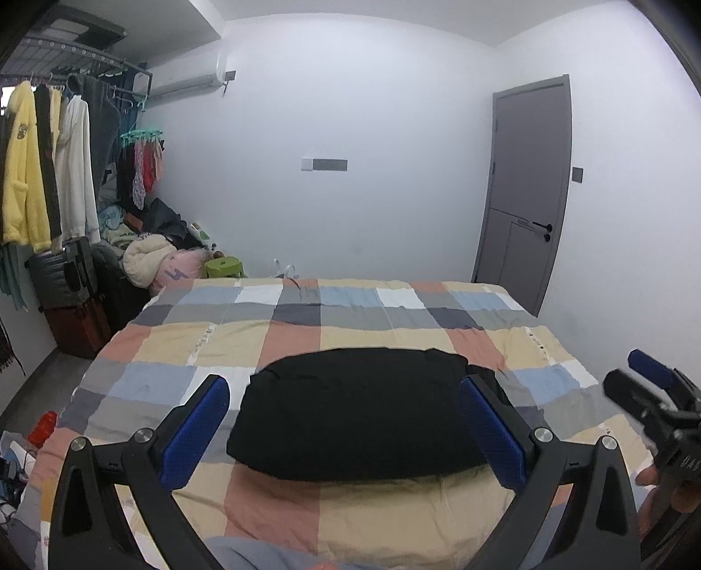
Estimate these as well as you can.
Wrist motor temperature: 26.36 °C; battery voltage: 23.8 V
What distance separates the folded black garment located at 362,411 from the camera?

Roughly 44 cm.

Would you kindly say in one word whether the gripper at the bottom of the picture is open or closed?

Open

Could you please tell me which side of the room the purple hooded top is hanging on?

The left, but it's yellow, not purple.

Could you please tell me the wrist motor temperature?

The wrist motor temperature is 26.36 °C.

Can you tell how far the grey door located at 527,188 is from the camera?

Roughly 157 cm.

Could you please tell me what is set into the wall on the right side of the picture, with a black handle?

A grey door

Does the gap between the lens and the spot at pixel 364,62 exceed 390 cm? Return a boolean.

False

